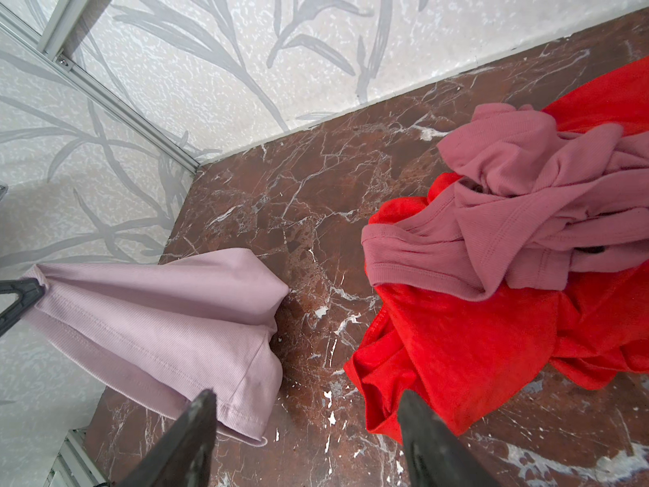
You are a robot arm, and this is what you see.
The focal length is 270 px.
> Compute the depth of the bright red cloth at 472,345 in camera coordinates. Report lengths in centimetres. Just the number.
23.5
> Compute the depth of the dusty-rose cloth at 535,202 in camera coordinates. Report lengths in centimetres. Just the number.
22.9
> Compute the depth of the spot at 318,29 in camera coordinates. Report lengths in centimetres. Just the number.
46.3
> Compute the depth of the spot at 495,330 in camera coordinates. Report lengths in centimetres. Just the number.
23.5
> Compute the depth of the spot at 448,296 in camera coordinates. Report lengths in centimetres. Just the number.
26.2
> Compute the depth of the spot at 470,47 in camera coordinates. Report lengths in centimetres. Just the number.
44.3
